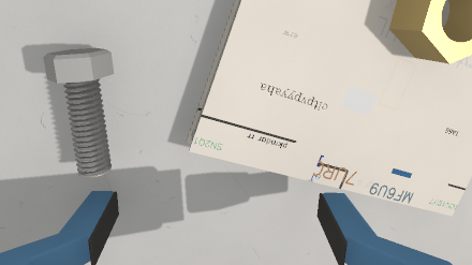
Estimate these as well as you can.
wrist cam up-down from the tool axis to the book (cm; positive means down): -6
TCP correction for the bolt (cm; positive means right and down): (-4, -5)
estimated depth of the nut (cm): 13
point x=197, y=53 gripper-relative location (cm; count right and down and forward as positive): (-1, -6, 1)
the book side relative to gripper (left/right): right
